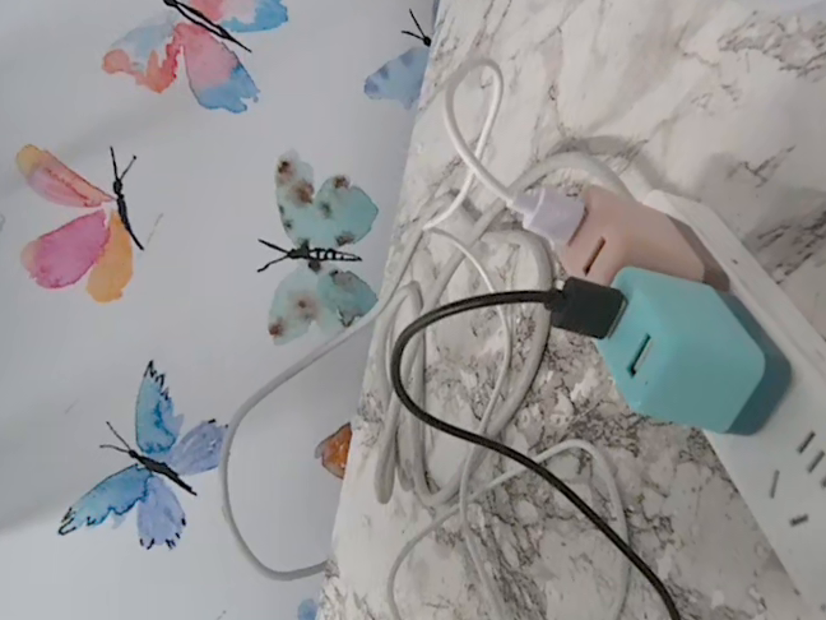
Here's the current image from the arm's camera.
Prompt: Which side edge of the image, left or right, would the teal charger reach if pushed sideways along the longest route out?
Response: left

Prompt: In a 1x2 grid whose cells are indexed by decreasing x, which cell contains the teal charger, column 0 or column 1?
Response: column 0

